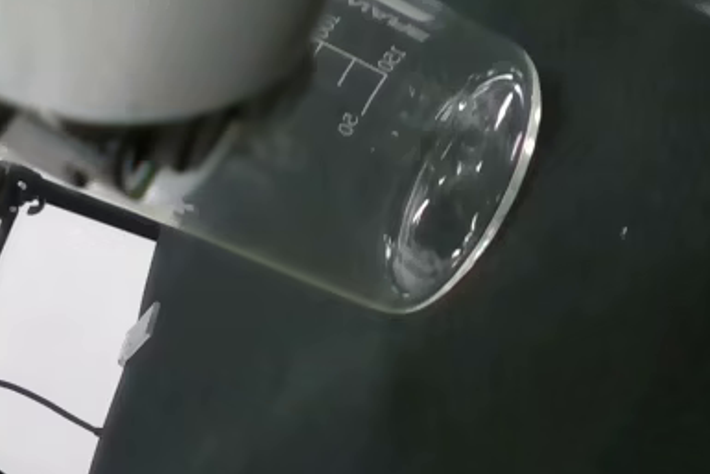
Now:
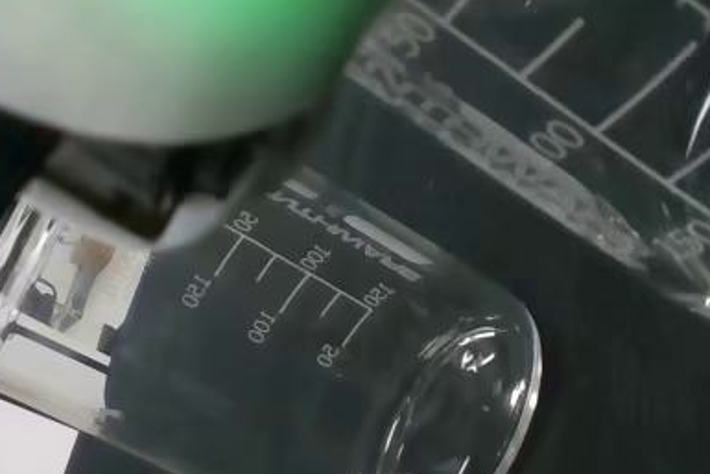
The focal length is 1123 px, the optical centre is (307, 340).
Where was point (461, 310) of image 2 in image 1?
[471, 67]
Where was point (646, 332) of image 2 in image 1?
[627, 63]
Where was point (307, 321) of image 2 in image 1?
[326, 92]
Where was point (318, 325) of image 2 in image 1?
[337, 95]
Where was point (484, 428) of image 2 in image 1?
[487, 176]
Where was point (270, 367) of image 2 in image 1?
[290, 137]
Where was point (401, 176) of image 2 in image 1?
out of view
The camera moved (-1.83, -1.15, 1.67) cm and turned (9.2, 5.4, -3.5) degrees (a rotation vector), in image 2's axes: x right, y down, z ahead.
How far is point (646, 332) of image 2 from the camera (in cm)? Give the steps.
Same point in image 1: (627, 63)
Lens distortion: small
Corrected for the turn = (627, 63) rotated by (-9.2, -5.4, 3.5) degrees = (519, 268)
Parallax in x = 519 - 646 = -127 px
Pixels from centre = 519 - 307 = 212 px
Depth = (focal length * move right - pixels from centre * move ahead) / parallax = (1123 * (-1.83) - 212 * 1.67) / (-127) = (-2055.09 - 354.04) / (-127) = -2409.13 / (-127) = 19.0 cm
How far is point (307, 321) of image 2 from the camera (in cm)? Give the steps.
Same point in image 1: (326, 92)
Lens distortion: small
Corrected for the turn = (326, 92) rotated by (-9.2, -5.4, 3.5) degrees = (230, 274)
Parallax in x = 230 - 307 = -77 px
Pixels from centre = 230 - 307 = -77 px
Depth = (focal length * move right - pixels from centre * move ahead) / parallax = (1123 * (-1.83) - (-77) * 1.67) / (-77) = (-2055.09 - (-128.59)) / (-77) = -1926.5 / (-77) = 25.0 cm
